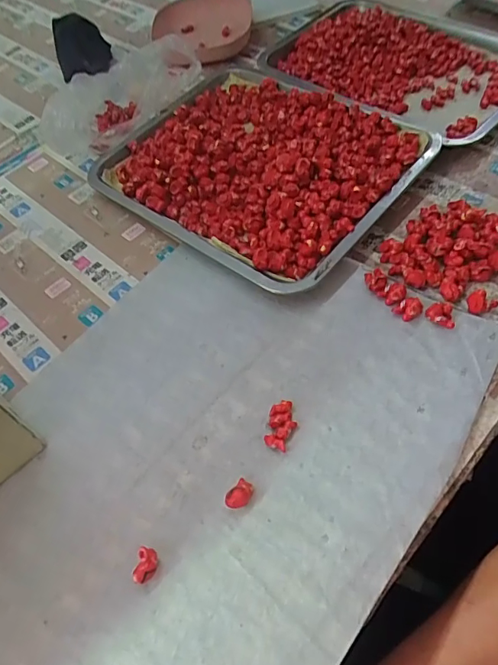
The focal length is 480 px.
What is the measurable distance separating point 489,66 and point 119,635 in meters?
0.680

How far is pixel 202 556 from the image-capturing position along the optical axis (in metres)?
0.311

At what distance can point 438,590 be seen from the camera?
462mm

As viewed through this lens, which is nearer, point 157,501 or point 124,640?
point 124,640

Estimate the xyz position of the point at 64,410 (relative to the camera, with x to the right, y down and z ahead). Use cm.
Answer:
(-14.9, 6.3, 38.4)

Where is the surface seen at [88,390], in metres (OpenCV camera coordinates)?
(-0.132, 0.048, 0.393)

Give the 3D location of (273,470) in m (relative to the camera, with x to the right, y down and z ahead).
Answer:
(0.017, 0.098, 0.339)

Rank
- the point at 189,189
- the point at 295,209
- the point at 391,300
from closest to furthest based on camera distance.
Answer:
the point at 391,300 < the point at 295,209 < the point at 189,189

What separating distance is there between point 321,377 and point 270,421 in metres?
0.055

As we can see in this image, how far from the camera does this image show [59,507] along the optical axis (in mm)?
340

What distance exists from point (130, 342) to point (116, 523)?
152mm

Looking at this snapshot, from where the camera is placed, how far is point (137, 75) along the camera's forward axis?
59.0 centimetres

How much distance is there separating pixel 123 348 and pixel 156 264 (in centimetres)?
9.8

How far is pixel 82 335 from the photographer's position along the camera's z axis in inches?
16.74

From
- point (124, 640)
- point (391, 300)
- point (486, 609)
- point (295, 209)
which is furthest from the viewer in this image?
point (295, 209)

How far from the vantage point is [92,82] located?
1.825 feet

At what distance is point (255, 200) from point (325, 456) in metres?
0.254

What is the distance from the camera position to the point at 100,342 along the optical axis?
1.376 ft

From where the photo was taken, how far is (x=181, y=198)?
495 millimetres

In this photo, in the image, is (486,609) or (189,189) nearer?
(486,609)

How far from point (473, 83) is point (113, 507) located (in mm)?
592

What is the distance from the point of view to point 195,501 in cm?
33.2

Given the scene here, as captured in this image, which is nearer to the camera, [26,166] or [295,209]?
[295,209]
